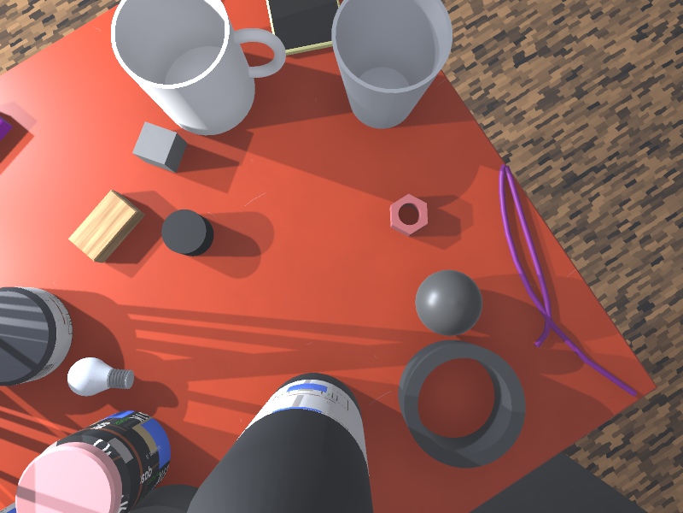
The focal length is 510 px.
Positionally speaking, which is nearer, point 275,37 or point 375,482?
point 275,37

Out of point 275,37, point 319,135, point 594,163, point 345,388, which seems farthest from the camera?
point 594,163

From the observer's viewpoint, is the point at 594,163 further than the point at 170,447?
Yes

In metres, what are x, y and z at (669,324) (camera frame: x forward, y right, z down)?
(1.328, 0.861, 0.178)

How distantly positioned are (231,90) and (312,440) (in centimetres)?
30.1

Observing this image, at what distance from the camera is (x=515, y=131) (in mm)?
1379

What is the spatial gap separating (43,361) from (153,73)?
26.9cm

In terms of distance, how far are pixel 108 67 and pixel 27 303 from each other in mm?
234

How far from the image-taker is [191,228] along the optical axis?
448 millimetres

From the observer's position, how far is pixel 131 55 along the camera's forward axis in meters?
0.411

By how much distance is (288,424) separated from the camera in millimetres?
268

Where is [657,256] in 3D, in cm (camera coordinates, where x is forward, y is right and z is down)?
(134.4, 84.0, 0.1)

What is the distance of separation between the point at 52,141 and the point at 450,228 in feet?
1.270

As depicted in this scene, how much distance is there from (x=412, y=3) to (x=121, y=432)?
404 mm

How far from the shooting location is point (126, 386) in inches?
17.36

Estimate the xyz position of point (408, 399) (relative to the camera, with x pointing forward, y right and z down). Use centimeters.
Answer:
(41.2, 5.4, 11.6)

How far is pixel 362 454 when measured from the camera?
0.299 metres

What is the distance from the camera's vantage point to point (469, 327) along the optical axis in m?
0.424

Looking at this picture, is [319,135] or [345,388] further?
[319,135]

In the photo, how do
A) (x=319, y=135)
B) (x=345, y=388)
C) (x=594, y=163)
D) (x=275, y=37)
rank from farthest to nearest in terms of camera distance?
1. (x=594, y=163)
2. (x=319, y=135)
3. (x=345, y=388)
4. (x=275, y=37)

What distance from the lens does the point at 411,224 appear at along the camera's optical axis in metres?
0.473

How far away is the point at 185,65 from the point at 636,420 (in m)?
1.369

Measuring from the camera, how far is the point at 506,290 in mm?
466
